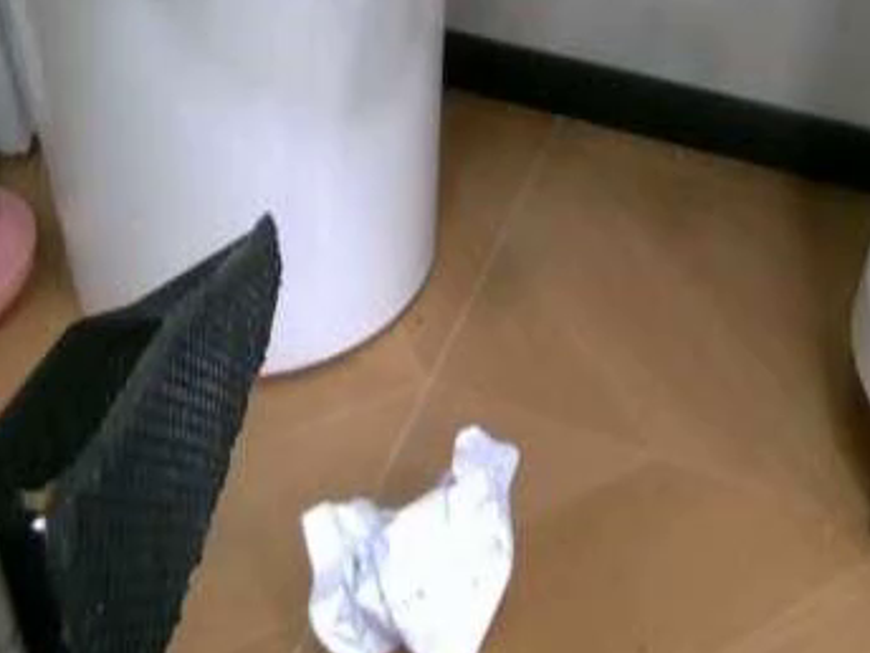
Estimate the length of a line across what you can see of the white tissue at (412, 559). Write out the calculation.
True span: about 12.4 cm
Edge pixels: (310, 554), (510, 564)
Span in pixels = sqrt((510 - 310)^2 + (564 - 554)^2) = 200 px
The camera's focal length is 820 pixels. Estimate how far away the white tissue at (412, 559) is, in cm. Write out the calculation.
Depth = focal length * true span / span in pixels = 820 * 12.4 / 200 = 50.8 cm
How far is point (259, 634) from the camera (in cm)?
53.5
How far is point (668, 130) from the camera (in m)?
1.035
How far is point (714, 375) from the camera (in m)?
0.741
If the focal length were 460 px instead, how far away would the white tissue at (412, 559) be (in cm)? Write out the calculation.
Depth = focal length * true span / span in pixels = 460 * 12.4 / 200 = 28.5 cm
